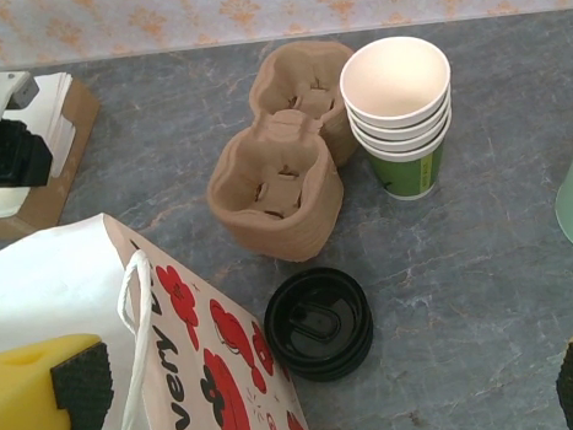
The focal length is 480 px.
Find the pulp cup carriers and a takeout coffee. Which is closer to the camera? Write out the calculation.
Pulp cup carriers: at (285, 168), depth ≈ 46.6 cm
Takeout coffee: at (405, 119), depth ≈ 36.9 cm
Compare the depths: 36.9 < 46.6
Closer to the camera: takeout coffee
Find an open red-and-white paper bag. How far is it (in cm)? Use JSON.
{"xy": [219, 365], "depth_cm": 27.7}
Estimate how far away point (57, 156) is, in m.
0.587
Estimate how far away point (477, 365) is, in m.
0.412
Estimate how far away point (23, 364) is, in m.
0.077
